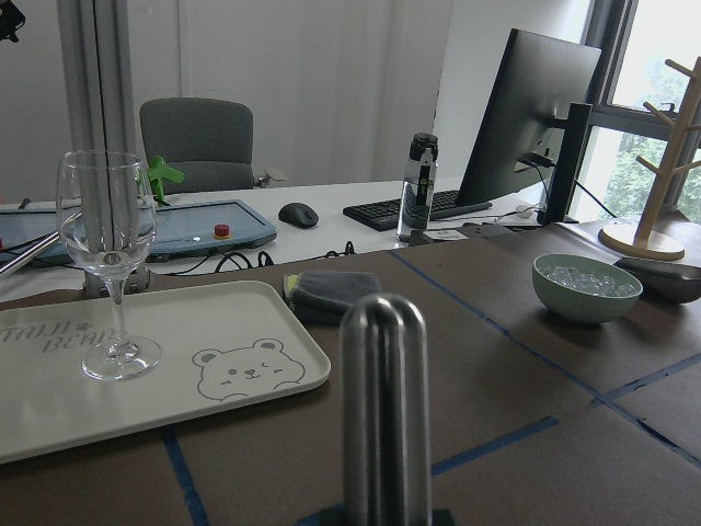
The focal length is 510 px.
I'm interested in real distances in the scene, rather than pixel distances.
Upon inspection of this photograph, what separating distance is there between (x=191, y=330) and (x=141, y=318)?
65 mm

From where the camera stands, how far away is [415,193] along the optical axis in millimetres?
1221

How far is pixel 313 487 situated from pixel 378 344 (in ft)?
1.032

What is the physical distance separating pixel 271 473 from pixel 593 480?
0.256m

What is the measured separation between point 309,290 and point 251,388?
0.203m

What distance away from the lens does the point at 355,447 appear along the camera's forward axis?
103 millimetres

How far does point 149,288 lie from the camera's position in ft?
2.121

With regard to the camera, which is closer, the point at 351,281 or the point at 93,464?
the point at 93,464

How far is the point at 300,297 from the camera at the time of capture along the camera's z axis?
2.020 ft

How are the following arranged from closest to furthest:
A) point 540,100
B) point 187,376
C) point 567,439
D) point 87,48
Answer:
point 567,439 → point 187,376 → point 87,48 → point 540,100

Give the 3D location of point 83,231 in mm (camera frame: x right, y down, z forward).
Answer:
(-224, -29, 426)

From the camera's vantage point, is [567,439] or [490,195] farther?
[490,195]

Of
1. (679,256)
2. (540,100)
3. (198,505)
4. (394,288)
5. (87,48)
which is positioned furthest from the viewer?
(540,100)

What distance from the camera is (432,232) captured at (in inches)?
44.45

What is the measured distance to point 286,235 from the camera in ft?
4.035

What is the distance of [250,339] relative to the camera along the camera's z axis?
0.550 m

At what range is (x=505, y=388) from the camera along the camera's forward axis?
0.510 metres

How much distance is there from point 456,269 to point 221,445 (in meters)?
0.485

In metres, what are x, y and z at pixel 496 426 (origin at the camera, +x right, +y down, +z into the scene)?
(0.131, 0.144, 0.458)

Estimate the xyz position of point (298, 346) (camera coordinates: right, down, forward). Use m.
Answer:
(-0.056, 0.086, 0.540)

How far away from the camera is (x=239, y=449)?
40.4 cm

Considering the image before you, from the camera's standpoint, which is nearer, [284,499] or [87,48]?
[284,499]

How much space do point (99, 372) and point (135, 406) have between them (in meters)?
0.065
